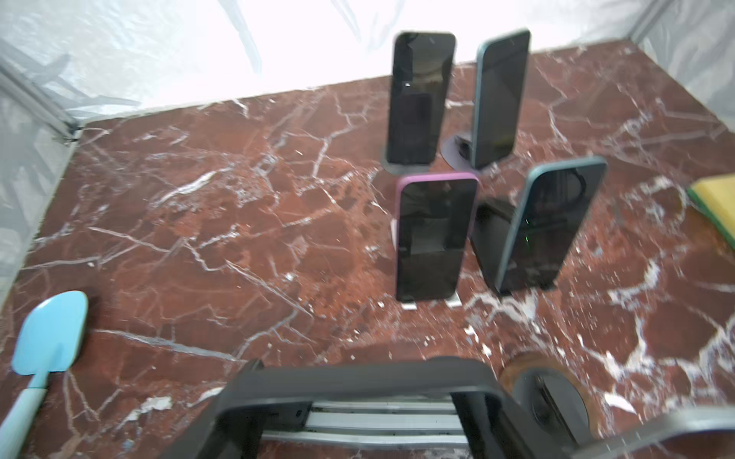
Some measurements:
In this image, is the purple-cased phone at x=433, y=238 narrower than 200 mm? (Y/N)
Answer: Y
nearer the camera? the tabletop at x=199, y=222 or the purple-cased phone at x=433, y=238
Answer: the purple-cased phone
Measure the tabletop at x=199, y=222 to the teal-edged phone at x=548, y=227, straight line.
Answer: 442 mm
